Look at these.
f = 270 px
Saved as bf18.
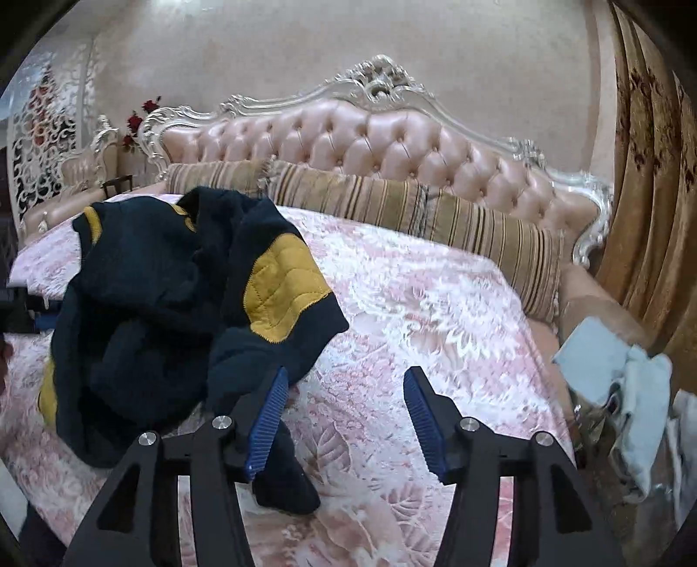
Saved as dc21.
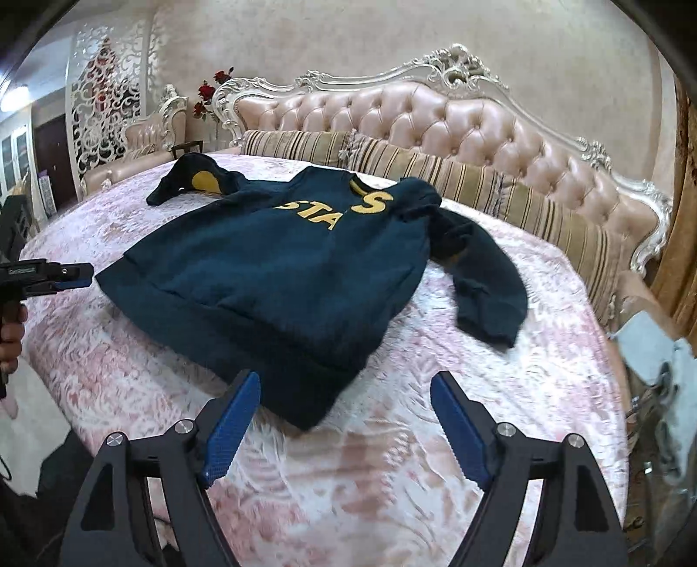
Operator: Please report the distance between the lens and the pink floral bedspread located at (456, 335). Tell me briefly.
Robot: Depth: 24.5 centimeters.
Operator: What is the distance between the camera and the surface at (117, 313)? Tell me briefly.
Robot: I'd say 21.9 centimeters.
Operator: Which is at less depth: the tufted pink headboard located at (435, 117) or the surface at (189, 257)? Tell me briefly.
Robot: Going with the surface at (189, 257).
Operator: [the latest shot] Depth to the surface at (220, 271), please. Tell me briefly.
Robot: The surface at (220, 271) sits about 23.4 centimeters away.
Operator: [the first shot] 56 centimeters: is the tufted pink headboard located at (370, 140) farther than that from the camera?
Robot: Yes
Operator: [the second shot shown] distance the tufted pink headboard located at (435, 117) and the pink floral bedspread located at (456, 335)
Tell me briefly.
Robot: They're about 94.4 centimeters apart.
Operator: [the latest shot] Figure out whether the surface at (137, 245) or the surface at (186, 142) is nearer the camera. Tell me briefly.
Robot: That would be the surface at (137, 245).
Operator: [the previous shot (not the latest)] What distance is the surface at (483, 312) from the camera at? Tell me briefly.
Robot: Roughly 36.9 centimeters.
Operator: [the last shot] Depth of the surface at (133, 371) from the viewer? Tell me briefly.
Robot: Its depth is about 17.3 centimeters.
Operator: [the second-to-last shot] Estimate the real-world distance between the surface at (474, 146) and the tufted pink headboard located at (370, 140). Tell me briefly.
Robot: My estimate is 41.2 centimeters.
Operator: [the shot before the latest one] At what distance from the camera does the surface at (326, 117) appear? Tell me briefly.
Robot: Its depth is about 86.5 centimeters.
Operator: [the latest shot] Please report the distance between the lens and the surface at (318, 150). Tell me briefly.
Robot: Roughly 88.7 centimeters from the viewpoint.
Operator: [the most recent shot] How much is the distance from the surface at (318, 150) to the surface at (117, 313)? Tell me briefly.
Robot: That's roughly 89.8 centimeters.
